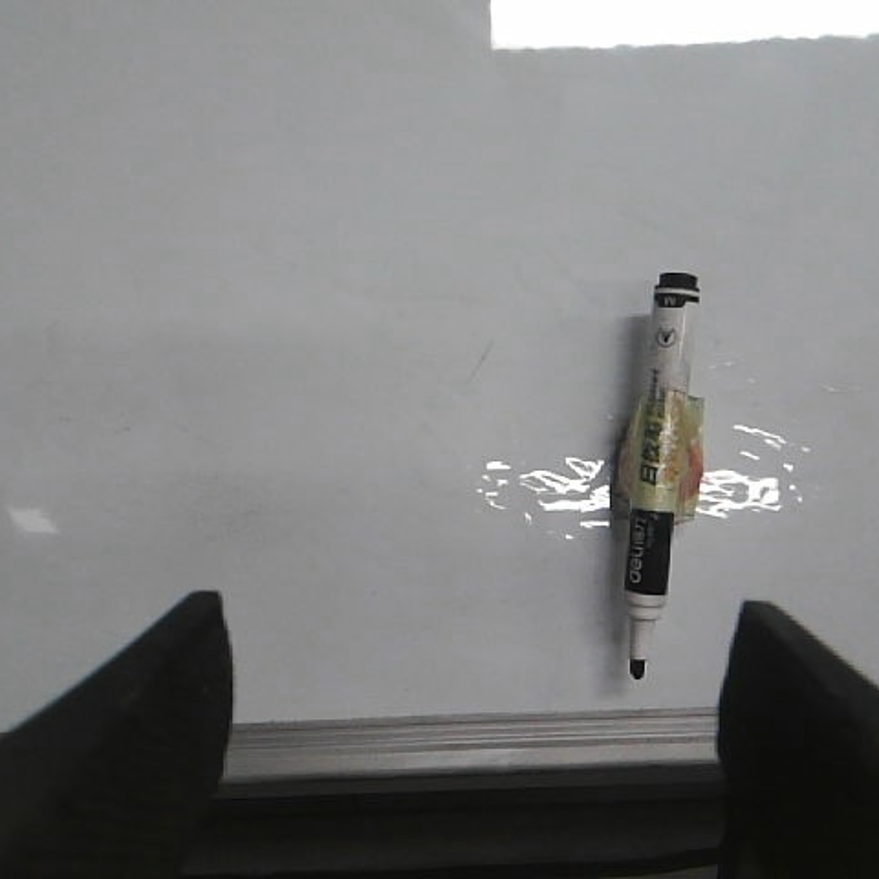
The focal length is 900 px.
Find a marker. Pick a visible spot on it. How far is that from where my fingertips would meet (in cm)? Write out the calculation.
Where the fingertips would meet: at (479, 659), depth: about 11.6 cm
Marker: at (661, 466), depth: about 29.9 cm
Forward = object depth - fingertip depth = 29.9 - 11.6 = 18.3 cm
Right of the fingertips: about 6.0 cm
Down from the fingertips: about -1.2 cm
Total distance = sqrt(forward^2 + right^2 + down^2) = sqrt(18.3^2 + 6.0^2 + (-1.2)^2) = 19.3 cm
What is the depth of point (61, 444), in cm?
31.2
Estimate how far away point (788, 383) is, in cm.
32.8
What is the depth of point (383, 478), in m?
0.32
